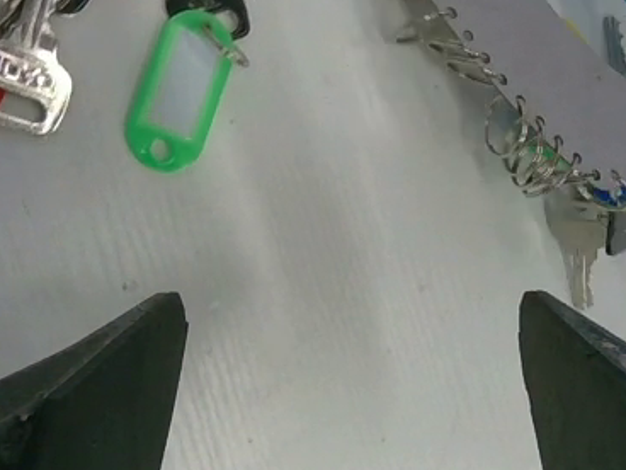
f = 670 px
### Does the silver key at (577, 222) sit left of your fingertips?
nope

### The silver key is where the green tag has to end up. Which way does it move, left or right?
right

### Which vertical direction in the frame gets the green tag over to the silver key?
down

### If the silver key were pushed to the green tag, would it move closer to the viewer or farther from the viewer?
closer

